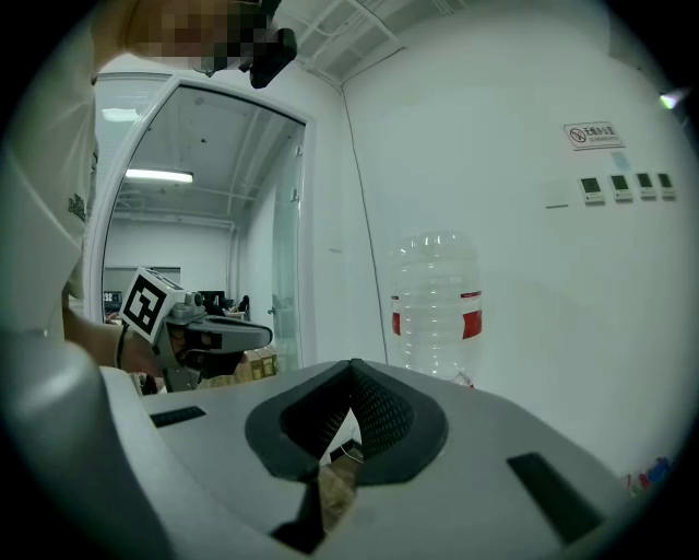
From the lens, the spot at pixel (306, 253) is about 82.7 cm away.
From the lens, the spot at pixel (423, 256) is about 35.8 cm away.
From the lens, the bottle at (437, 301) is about 33.5 cm away.
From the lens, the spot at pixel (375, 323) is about 80.7 cm away.
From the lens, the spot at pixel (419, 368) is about 36.3 cm away.
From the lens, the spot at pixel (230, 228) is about 341.0 cm away.
